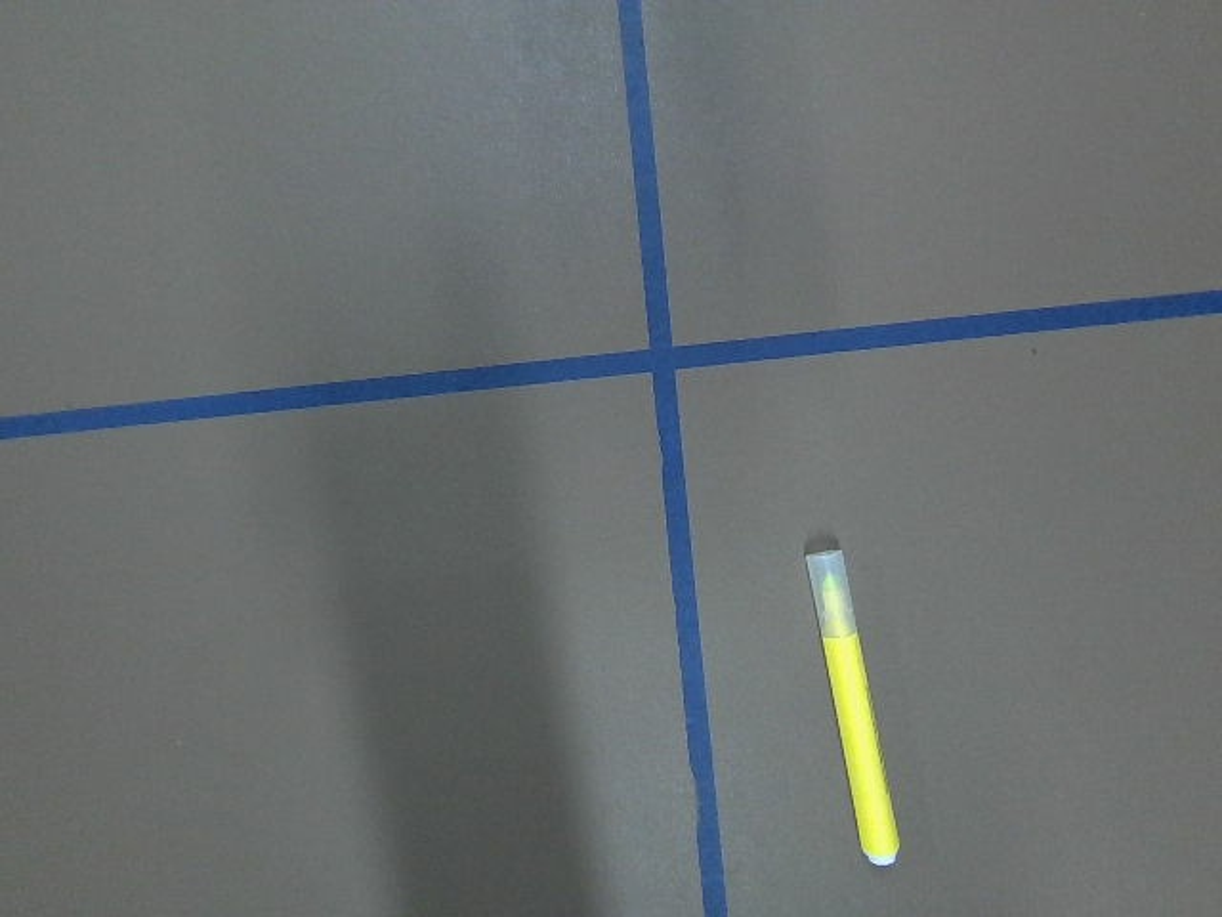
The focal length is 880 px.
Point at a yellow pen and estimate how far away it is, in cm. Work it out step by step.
Pixel: (829, 581)
Opposite edges: (822, 553), (884, 864)
Apparent span = √((884 − 822)² + (864 − 553)²) = 317 px
Actual span ≈ 13.3 cm
Distance from the camera = focal length × actual span ÷ apparent span = 880 × 13.3 ÷ 317 = 36.9 cm
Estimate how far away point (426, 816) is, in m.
0.391
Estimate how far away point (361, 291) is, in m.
0.394
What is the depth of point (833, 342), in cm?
38.5
